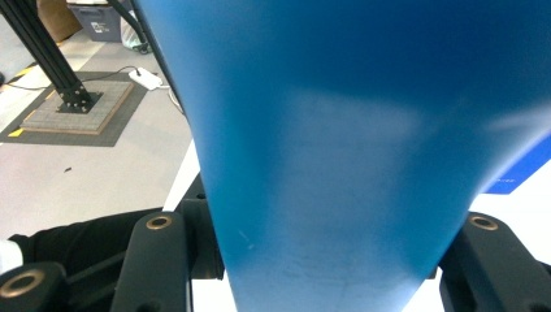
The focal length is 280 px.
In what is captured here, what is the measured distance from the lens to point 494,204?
0.308 meters

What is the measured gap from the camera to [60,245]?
1.317 ft

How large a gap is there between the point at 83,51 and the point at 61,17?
0.522 metres

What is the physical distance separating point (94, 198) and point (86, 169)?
0.669 ft

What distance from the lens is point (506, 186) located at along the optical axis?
29.6cm

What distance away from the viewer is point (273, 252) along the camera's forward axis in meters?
0.064

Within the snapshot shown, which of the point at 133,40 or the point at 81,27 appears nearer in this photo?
the point at 133,40

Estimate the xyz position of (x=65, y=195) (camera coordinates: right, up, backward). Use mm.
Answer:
(-915, -171, -1227)

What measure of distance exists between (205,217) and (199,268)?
1.5 centimetres

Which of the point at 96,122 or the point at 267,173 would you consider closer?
the point at 267,173

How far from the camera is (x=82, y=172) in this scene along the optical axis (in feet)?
4.336

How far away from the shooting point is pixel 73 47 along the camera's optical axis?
2275 mm

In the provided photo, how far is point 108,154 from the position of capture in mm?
1400

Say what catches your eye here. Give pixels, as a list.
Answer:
- blue wall [351,144]

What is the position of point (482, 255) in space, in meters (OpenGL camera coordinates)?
(0.047, -0.022, -0.062)

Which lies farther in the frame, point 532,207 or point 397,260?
point 532,207

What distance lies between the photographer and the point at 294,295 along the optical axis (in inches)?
2.94

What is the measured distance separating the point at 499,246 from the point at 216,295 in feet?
0.785
